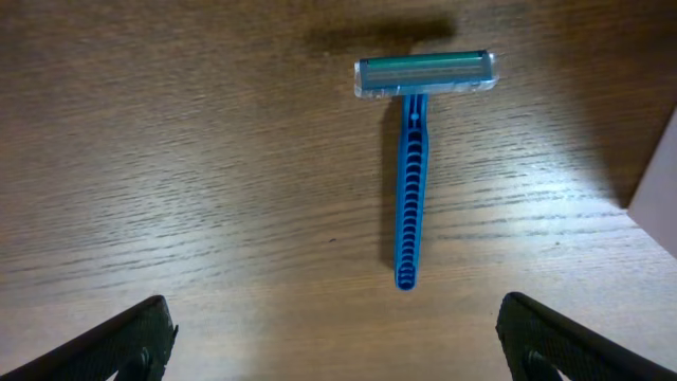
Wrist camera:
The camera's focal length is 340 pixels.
Along the gripper's forward direction, how far do the fingertips have left to the razor near (x=413, y=77)?
A: 3.9 centimetres B: 2.2 centimetres C: 1.3 centimetres

A

The razor near (x=413, y=77) is the target. How far do I shift sideways and vertically to align?
A: right 2.3 centimetres, up 5.7 centimetres B: left 2.3 centimetres, up 5.7 centimetres C: left 2.3 centimetres, down 5.7 centimetres D: right 2.3 centimetres, down 5.7 centimetres

A

